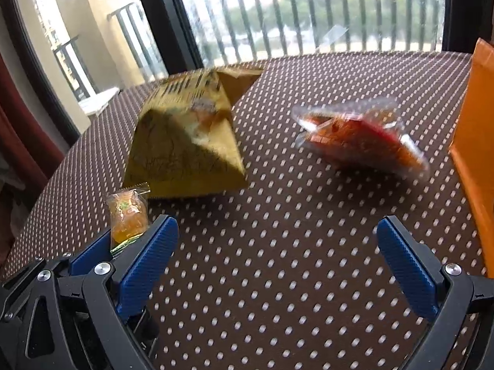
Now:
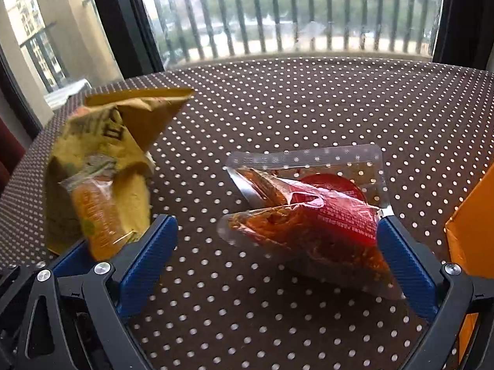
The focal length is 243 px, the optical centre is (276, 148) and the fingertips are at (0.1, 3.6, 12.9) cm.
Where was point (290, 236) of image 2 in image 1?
[346, 137]
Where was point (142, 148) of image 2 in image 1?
[230, 101]
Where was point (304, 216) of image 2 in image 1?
[353, 124]
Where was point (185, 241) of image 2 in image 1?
[264, 165]
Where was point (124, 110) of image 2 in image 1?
[219, 73]
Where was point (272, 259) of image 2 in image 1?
[331, 169]
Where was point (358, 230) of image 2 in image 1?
[387, 133]
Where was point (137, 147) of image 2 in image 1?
[227, 99]
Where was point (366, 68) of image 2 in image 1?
[383, 57]
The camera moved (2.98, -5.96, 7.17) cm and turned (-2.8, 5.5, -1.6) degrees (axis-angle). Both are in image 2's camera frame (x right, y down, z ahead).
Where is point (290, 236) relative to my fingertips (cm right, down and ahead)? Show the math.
Match in image 1: (346, 137)
Lens distortion: small
Corrected for the turn = (346, 137) rotated by (2.8, -5.5, 1.6) degrees = (322, 127)
Shift in y = 127 - 236 = -109 px
Pixels from centre = 127 - 148 = -21 px
Depth = (focal length × move down - pixels from centre × move ahead) / shift = (243 × (-5.96) - (-21) × 7.17) / (-109) = (-1448.28 - (-150.57)) / (-109) = -1297.71 / (-109) = 11.9 cm
Right of the camera ≈ 0.7 cm
Down from the camera ≈ 4.5 cm
Offset = (right, down, depth) - fingertips = (0.7, 4.5, 11.9) - (0.1, 3.6, 12.9) = (0.6, 0.9, -1.0) cm
Between the fingers? yes
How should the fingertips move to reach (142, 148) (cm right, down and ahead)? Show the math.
Match in image 1: (230, 101)
Lens distortion: too large to triangulate
Estimated depth ≈ 15.5 cm
Right of the camera ≈ -9.7 cm
Down from the camera ≈ 0.0 cm
Offset = (right, down, depth) - fingertips = (-9.7, 0.0, 15.5) - (0.1, 3.6, 12.9) = (-9.8, -3.6, 2.6) cm
Between the fingers? no
